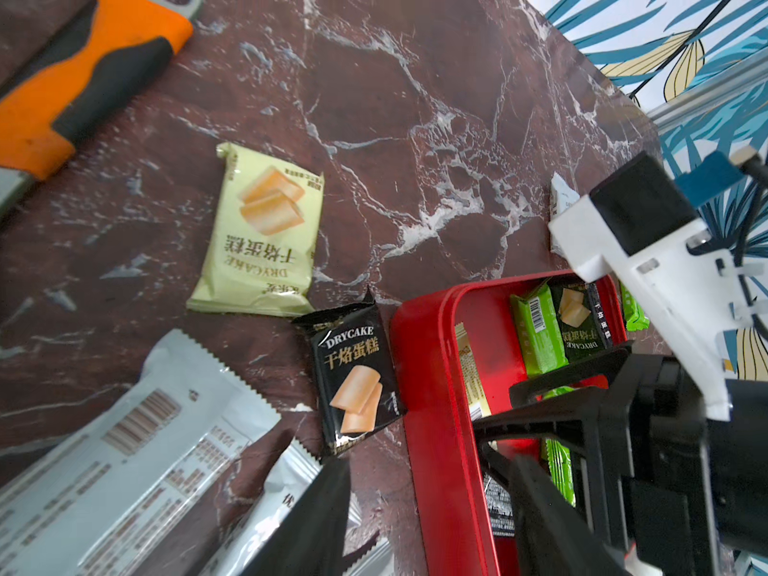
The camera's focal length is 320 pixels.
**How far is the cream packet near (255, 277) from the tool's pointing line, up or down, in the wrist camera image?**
It's 23 mm up.

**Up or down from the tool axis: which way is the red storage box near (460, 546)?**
The gripper should go down.

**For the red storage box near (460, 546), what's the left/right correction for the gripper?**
16 mm right or so.

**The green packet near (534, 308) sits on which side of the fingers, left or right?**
I'd say right.

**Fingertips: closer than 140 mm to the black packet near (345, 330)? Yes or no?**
Yes.

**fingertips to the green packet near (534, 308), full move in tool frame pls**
It's 86 mm right, 47 mm down and 166 mm forward.

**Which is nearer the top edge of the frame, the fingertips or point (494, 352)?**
Point (494, 352) is closer to the top edge than the fingertips.

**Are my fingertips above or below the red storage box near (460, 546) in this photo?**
In the photo, the fingertips are above the red storage box near (460, 546).

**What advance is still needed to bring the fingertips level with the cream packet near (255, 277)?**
That'd be 75 mm.

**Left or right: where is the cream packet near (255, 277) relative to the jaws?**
Left, no doubt.

